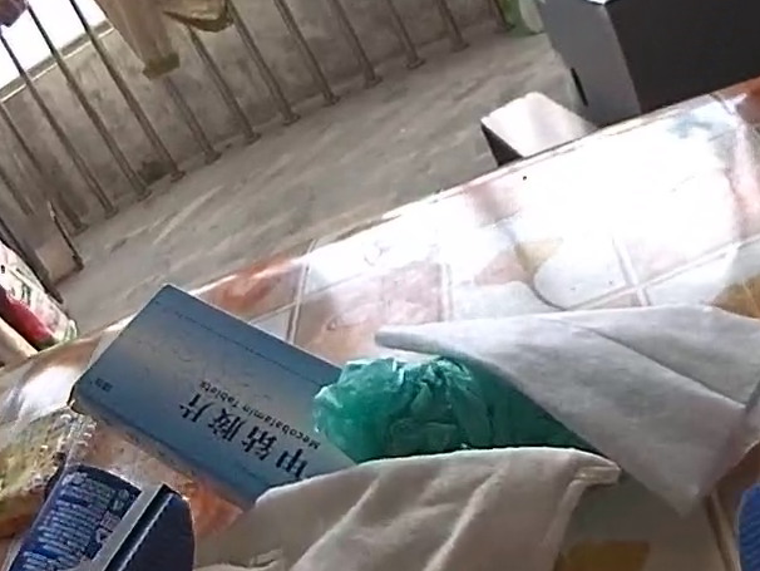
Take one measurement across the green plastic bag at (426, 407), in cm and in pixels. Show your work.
Real size ≈ 7.8 cm
Edge pixels: (312, 413), (531, 402)
Apparent size = √((531 − 312)² + (413 − 402)²) = 219 px
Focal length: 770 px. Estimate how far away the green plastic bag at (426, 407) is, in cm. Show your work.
Distance from the camera = focal length × real size ÷ apparent size = 770 × 7.8 ÷ 219 = 27.4 cm
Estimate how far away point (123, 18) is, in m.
2.045
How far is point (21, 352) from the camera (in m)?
1.508
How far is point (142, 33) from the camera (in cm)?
209.1
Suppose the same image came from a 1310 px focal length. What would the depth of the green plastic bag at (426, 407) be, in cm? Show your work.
Distance from the camera = focal length × real size ÷ apparent size = 1310 × 7.8 ÷ 219 = 46.7 cm
